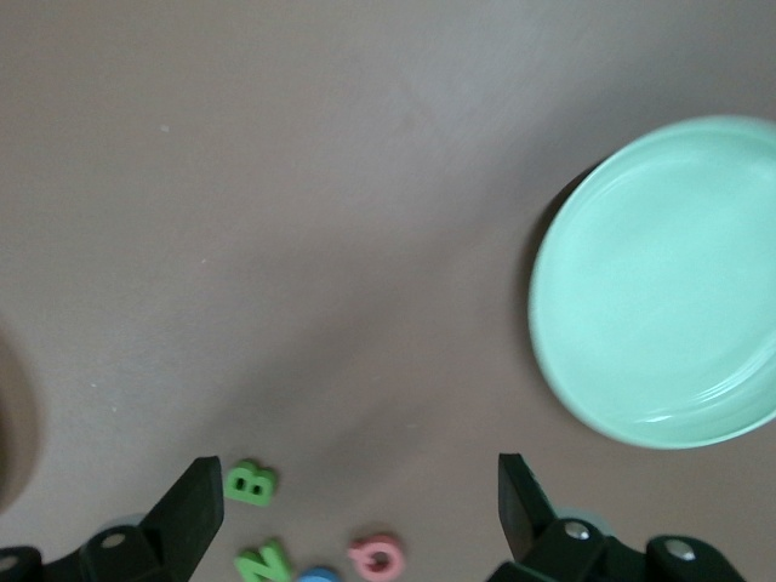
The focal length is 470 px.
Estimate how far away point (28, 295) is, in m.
0.29
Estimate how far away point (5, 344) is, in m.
0.30
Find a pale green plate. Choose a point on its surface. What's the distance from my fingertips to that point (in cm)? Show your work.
Where the fingertips would meet: pixel (359, 463), depth ≈ 16.4 cm
Pale green plate: pixel (661, 280), depth ≈ 29.9 cm
Ahead = object depth - fingertip depth = 29.9 - 16.4 = 13.5 cm
Right of the fingertips ≈ 18.5 cm
Down from the fingertips ≈ -6.8 cm
Distance = sqrt(ahead^2 + right^2 + down^2) = sqrt(13.5^2 + 18.5^2 + (-6.8)^2) = 23.9 cm
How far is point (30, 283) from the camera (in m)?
0.29
